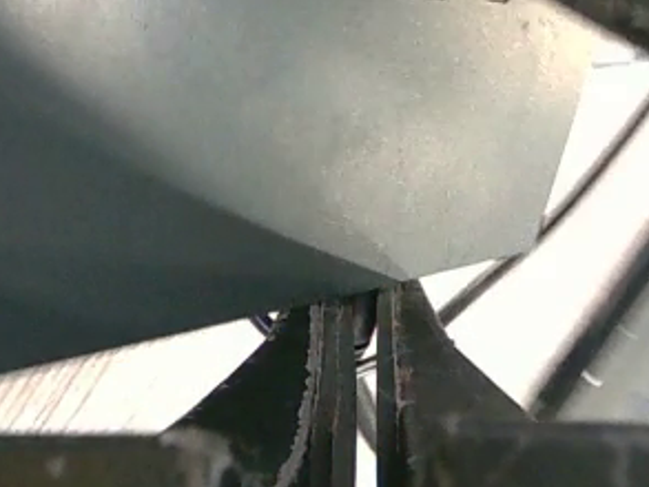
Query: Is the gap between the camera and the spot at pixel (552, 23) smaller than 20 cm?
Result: Yes.
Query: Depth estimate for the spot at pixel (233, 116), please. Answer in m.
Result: 0.099 m.
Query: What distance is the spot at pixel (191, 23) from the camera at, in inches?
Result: 3.6 in.
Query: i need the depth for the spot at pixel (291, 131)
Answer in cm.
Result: 10.5 cm.
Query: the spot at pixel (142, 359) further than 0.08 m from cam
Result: Yes.
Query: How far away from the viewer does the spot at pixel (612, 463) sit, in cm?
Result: 3.4 cm.
